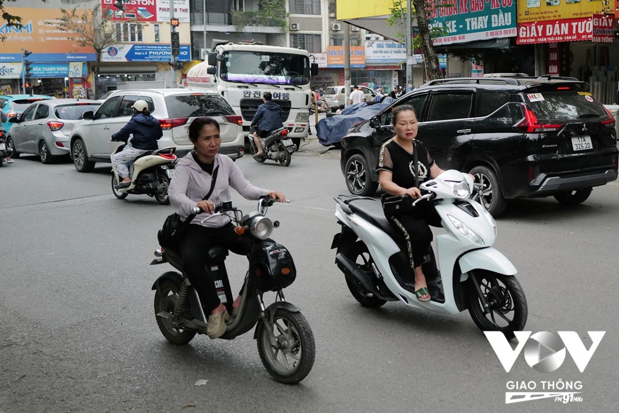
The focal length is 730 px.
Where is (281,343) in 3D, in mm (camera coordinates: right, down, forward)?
(-164, 812, 4316)

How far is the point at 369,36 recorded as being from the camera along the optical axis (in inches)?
2437

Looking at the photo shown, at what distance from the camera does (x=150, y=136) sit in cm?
1166

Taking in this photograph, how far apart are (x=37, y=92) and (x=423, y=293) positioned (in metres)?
50.5

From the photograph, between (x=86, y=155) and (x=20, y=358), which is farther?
(x=86, y=155)

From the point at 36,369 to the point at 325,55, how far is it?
189 feet

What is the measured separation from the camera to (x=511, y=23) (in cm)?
1892

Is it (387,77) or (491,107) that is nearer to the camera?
(491,107)

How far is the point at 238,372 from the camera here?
4.60 metres

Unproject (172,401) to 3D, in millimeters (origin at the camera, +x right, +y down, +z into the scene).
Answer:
(-791, 1126, 4195)

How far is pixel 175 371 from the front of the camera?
4.67m

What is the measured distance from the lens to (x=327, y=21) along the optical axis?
61.5 meters

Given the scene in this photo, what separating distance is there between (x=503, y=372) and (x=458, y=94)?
19.5 feet

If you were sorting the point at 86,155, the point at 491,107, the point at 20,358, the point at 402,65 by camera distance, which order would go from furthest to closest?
the point at 402,65
the point at 86,155
the point at 491,107
the point at 20,358

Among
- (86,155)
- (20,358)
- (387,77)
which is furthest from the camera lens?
(387,77)

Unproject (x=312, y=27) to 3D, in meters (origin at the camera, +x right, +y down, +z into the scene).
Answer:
(0.28, -15.07, 61.00)

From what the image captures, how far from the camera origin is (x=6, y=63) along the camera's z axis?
49250mm

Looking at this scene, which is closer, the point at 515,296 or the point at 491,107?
the point at 515,296

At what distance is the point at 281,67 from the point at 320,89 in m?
35.9

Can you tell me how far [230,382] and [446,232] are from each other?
1.81 m

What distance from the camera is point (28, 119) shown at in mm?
19781

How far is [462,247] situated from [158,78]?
53878 mm

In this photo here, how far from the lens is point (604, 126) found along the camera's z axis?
30.0 feet
